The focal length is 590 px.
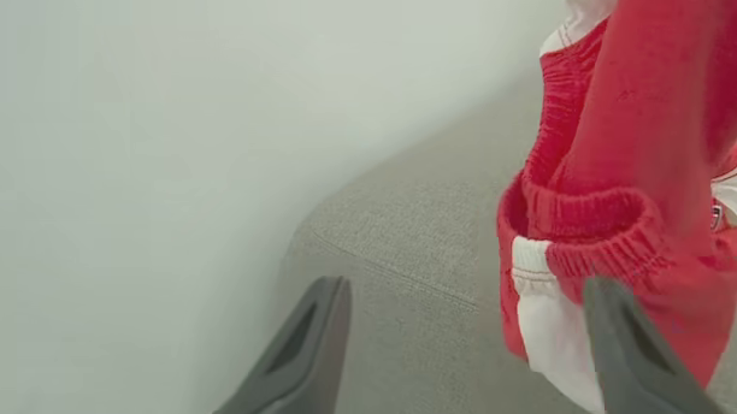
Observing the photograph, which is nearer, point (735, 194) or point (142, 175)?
point (735, 194)

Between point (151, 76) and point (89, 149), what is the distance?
0.240 feet

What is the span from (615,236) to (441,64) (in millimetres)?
661

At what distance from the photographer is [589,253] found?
18.0cm

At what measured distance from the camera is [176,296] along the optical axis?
605 mm

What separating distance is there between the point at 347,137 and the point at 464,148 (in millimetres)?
164

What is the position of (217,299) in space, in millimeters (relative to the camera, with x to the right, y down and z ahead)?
(-151, 95, 648)

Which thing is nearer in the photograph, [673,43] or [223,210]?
[673,43]

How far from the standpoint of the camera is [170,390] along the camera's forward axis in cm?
64.4

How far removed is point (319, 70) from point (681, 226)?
1.647ft

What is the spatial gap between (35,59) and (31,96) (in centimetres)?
2.6

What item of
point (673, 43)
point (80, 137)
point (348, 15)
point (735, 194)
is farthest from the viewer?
point (348, 15)

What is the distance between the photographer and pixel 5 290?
0.48 m

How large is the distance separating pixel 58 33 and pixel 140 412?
369mm

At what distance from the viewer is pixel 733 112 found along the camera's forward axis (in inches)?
7.58

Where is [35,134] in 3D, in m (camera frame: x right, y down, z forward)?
(-0.228, -0.051, 0.453)

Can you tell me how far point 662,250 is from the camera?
174 millimetres

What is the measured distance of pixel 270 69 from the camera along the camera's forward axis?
588 mm

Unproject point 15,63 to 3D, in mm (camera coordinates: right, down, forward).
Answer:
(-228, -94, 426)

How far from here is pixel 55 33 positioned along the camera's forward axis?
0.44 meters

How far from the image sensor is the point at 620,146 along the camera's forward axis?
7.06 inches

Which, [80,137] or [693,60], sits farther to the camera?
[80,137]

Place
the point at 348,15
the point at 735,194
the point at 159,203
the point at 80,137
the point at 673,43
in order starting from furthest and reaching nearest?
the point at 348,15 → the point at 159,203 → the point at 80,137 → the point at 735,194 → the point at 673,43
